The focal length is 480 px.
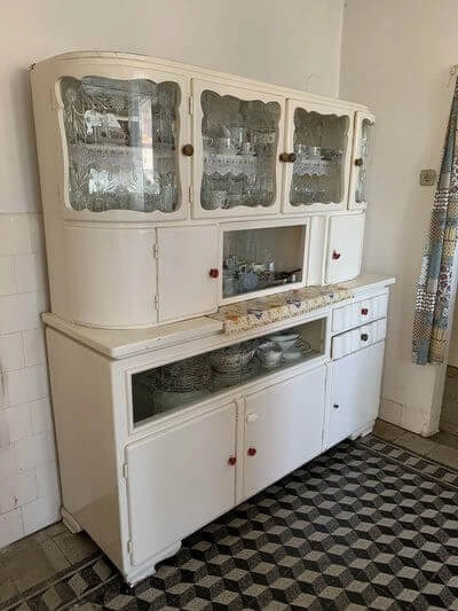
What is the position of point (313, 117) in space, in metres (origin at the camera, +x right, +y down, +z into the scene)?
(0.36, -0.81, 2.08)

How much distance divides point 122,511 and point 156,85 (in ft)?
4.42

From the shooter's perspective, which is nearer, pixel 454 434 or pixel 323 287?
pixel 323 287

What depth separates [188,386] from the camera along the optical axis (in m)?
1.80

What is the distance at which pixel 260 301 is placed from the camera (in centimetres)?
197

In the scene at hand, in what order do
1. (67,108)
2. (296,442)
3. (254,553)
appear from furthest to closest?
(296,442)
(254,553)
(67,108)

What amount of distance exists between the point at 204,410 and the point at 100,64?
1.15 meters

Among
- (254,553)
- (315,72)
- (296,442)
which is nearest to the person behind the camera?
(254,553)

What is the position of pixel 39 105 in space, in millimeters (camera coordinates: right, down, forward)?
(-604, -636, 1542)

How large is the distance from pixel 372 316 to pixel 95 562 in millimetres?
1637

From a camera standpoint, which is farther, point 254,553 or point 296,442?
point 296,442

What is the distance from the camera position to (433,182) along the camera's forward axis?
95.0 inches

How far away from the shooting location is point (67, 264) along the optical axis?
1.59 m

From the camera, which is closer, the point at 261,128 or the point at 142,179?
the point at 142,179

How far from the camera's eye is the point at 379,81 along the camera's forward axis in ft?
8.40

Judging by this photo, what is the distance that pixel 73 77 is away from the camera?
143 centimetres

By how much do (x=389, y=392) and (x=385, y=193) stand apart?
44.3 inches

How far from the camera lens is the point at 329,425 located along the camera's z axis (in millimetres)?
2307

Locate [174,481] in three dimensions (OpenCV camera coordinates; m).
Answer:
(-0.19, 0.61, 1.67)

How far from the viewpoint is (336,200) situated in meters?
2.27

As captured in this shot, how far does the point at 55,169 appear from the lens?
153 centimetres

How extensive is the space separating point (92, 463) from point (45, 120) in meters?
1.14

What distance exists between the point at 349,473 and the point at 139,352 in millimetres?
1345
